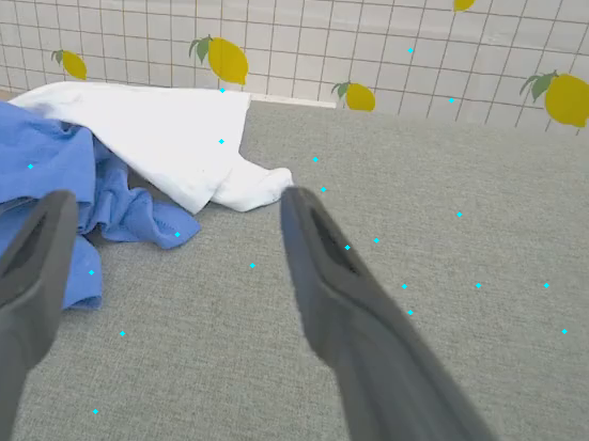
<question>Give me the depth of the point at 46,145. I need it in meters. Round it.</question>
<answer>0.28 metres</answer>
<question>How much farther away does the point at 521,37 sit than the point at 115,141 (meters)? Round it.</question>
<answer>0.63 metres</answer>
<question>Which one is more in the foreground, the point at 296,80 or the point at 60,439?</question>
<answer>The point at 60,439</answer>
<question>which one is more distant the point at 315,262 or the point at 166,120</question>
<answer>The point at 166,120</answer>
